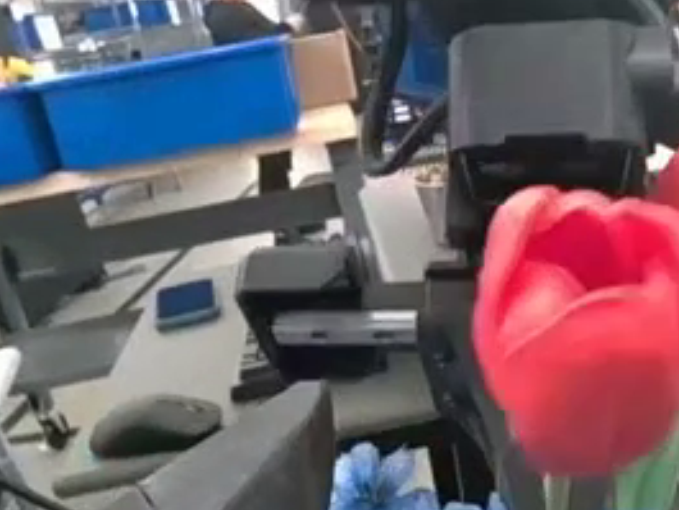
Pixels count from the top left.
Where in the image do you see a red tulip, and how far from the camera (in cm)?

(590,324), 13 centimeters

From the camera, how far is the surface at (39,124)? No need to be exact. Reply in plain English.

About 192 centimeters from the camera.

